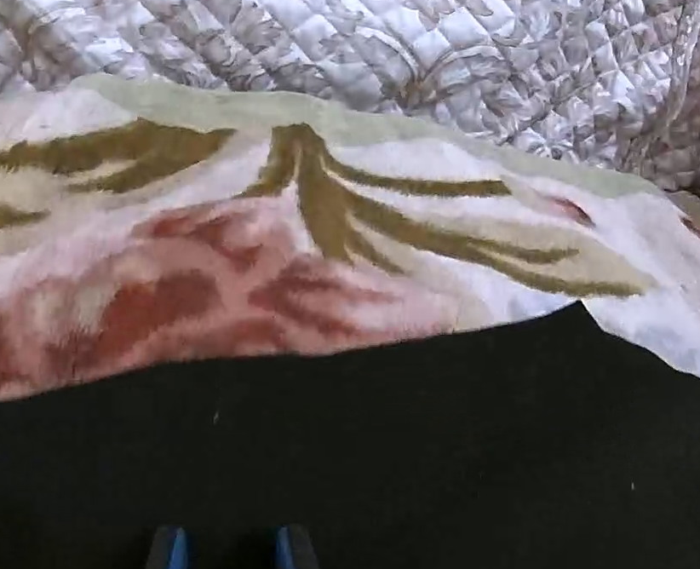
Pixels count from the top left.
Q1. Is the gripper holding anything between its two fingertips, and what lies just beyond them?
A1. It doesn't appear to be holding anything, and a black cloth lies just beyond its fingertips.

Q2. When you look at this picture and think about how far things are from the camera, which would you say is nearer, the spot at (x=530, y=376) or the spot at (x=408, y=203)?
A2. the spot at (x=530, y=376)

Q3. Estimate how far from the lens the flowered blanket at (x=83, y=244) is. [millimeters]
A3. approx. 223 millimeters

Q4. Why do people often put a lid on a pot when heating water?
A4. A lid traps heat and steam, so the water boils sooner.

Q5. Next, the distance between the flowered blanket at (x=83, y=244) and the spot at (x=469, y=560). [millimeters]
A5. approx. 209 millimeters

Q6. How far is the spot at (x=272, y=192) from me, looking through this camera in millimeters?
A6. approx. 282 millimeters

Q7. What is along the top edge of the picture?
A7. A pale quilted fabric with a leafy pattern

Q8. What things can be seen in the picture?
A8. Black cloth, floral fabric, quilted fabric, gripper fingertips

